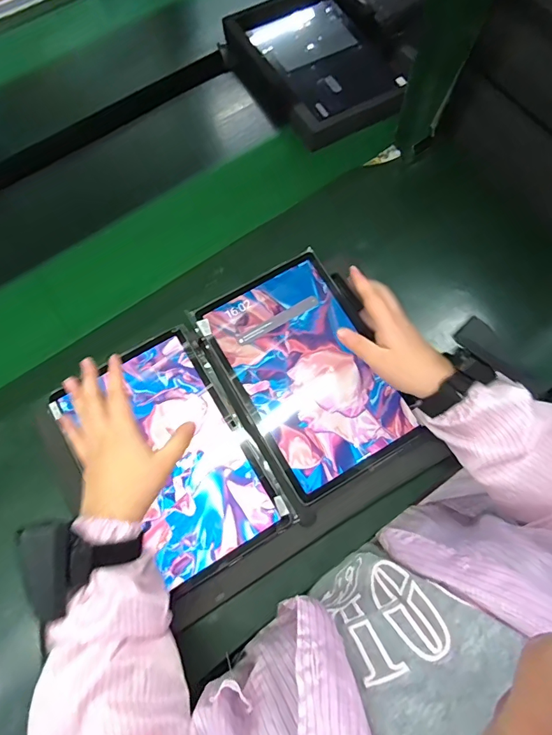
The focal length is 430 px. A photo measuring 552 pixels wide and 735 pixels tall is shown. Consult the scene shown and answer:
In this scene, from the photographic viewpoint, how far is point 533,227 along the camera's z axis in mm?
600

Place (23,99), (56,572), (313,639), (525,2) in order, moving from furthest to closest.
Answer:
(23,99) > (525,2) > (56,572) > (313,639)

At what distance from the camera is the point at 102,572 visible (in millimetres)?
343

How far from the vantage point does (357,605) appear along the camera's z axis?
338 millimetres

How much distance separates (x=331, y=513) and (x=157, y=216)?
0.57 metres

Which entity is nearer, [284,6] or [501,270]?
[501,270]

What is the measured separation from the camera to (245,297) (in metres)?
0.51

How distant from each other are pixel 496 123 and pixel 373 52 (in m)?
0.25

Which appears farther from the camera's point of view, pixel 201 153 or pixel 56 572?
pixel 201 153

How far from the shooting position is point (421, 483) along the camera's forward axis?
0.46m

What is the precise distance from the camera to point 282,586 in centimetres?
44.3

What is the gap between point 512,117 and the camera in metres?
0.57

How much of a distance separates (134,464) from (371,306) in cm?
27.8

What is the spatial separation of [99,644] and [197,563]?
120 millimetres

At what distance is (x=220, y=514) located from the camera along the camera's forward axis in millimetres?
447

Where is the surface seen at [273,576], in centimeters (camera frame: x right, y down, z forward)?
(-0.3, 21.9, 44.6)

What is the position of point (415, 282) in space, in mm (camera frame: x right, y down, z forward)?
(222, -136, 679)

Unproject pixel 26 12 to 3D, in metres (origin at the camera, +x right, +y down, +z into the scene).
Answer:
(-0.472, -0.671, 0.804)

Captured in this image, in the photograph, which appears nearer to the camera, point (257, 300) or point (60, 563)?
point (60, 563)

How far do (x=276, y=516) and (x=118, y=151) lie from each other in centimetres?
64.4

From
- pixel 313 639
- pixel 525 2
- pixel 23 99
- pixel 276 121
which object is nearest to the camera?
pixel 313 639

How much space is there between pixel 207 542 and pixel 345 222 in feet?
1.65

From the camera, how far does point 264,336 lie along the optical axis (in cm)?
50.2
